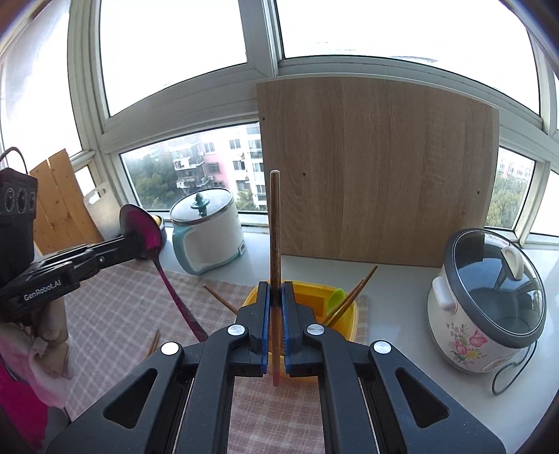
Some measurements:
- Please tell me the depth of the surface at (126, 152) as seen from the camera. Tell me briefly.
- Looks like 665 mm.
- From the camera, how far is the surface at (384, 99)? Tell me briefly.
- The surface at (384, 99) sits about 310 mm away.
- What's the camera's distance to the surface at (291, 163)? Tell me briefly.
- About 433 mm.
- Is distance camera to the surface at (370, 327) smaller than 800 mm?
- Yes
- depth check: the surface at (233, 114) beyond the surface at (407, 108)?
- Yes
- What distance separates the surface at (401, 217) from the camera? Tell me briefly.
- The camera is 409 mm from the surface at (401, 217).
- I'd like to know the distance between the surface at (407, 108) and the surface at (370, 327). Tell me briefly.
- That's roughly 426 mm.
